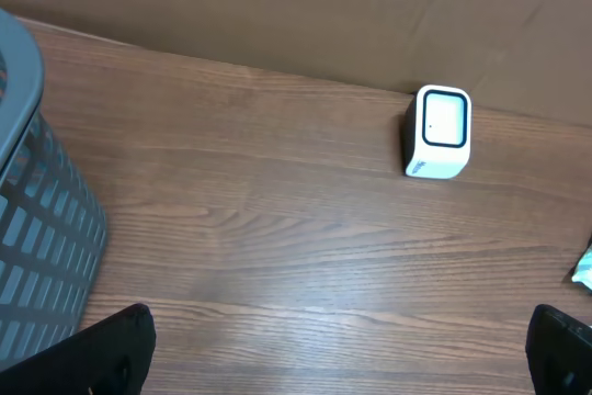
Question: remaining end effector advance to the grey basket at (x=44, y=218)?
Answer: The axial distance from the jaws to the grey basket is 17.7 centimetres.

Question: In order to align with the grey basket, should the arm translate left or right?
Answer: Horizontally, the grey basket is offset from the gripper to the left.

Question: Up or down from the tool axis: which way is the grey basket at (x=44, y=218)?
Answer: In gripper coordinates, pointing straight at the grey basket at (x=44, y=218) requires the gripper to move down.

